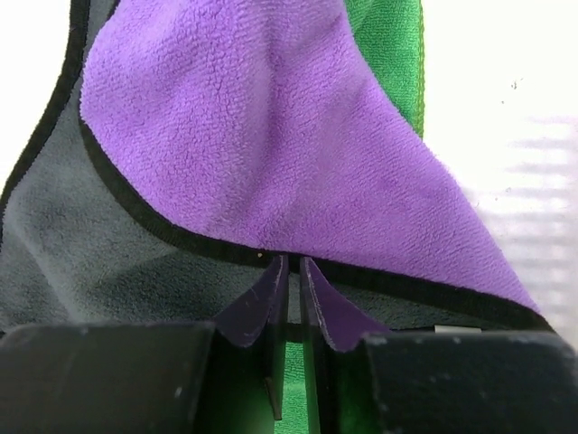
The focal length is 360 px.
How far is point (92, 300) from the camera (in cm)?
15.1
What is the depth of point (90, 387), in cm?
3.1
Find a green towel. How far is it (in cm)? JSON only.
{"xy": [388, 26], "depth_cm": 15.0}
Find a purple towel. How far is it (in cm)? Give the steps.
Location: (244, 113)
Edges: (296, 253), (347, 20)
Size in the image = √((347 - 296)² + (253 - 20)²) = 239 px
Real size ≈ 9.2 cm
Depth = focal length · real size / size in the image = 360 · 9.2 / 239 = 13.9 cm
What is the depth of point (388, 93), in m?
0.153
